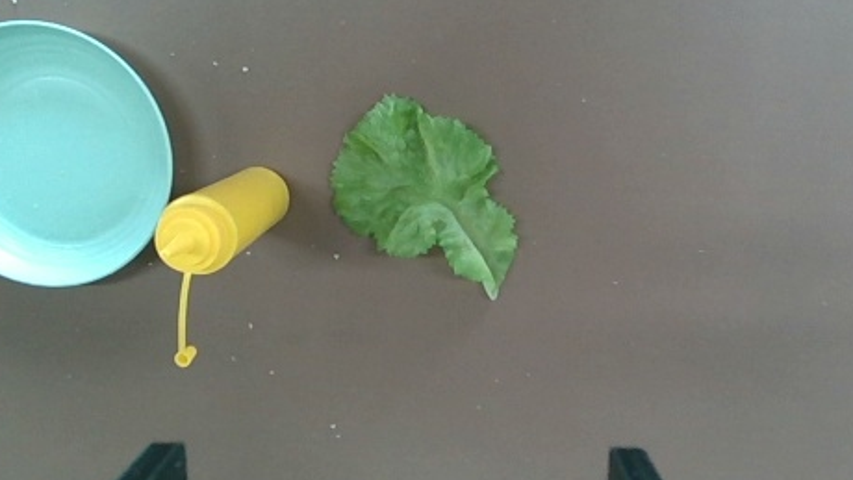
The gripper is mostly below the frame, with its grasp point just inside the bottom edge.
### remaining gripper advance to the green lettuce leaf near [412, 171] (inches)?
Estimated 15.2 inches.

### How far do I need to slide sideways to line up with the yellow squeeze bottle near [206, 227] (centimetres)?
About 12.6 centimetres to the left.

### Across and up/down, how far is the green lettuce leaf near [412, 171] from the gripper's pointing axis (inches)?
The gripper should go 0.6 inches to the left and 1.6 inches up.

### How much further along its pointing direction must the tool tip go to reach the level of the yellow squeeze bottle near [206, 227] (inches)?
9.8 inches.

